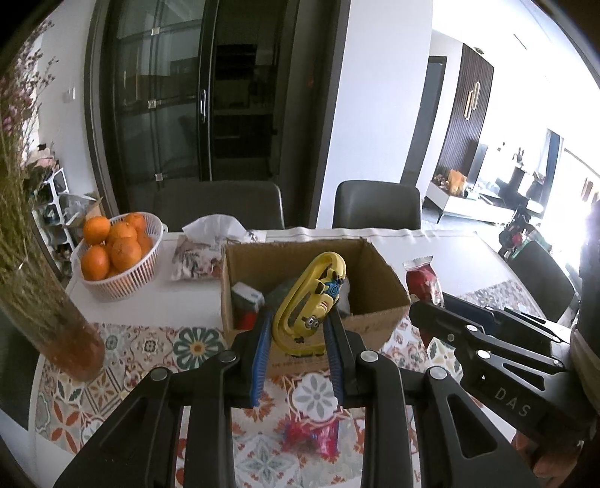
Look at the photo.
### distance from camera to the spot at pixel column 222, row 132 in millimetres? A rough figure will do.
1370 mm

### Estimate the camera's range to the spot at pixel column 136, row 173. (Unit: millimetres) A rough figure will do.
1236 mm

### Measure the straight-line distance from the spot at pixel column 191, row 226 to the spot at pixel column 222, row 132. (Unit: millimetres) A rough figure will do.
1270 mm

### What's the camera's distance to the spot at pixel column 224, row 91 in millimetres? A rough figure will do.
1175 mm

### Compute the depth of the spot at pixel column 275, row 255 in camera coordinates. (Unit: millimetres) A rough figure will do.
350 mm

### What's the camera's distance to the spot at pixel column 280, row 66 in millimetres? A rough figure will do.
1110 mm

